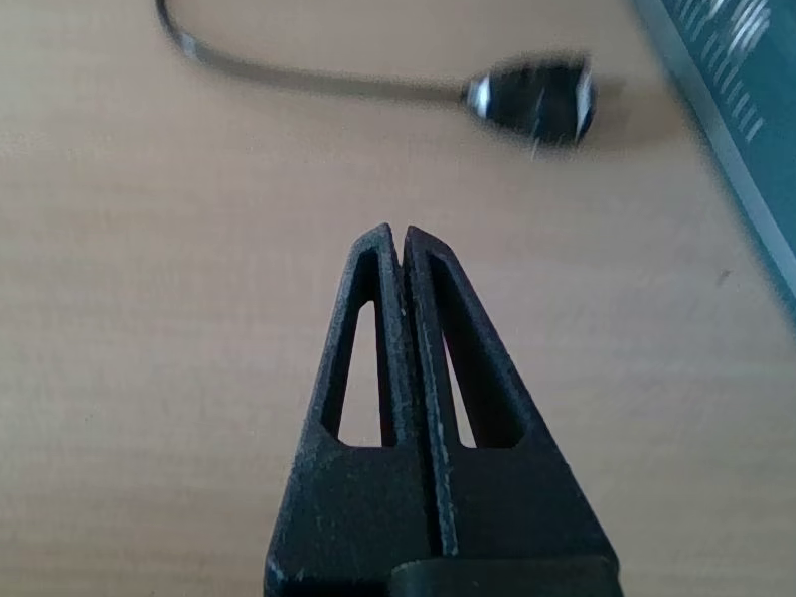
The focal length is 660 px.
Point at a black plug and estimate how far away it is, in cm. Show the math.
Location: (531, 98)
Edges: (468, 107), (595, 99)
Apparent span = √((595 − 468)² + (107 − 99)²) = 127 px
Real span ≈ 4.4 cm
Distance from the camera = focal length × real span / apparent span = 660 × 4.4 / 127 = 22.9 cm
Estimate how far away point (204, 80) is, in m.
0.255
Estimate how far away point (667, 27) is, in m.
0.250
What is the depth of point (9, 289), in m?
0.219
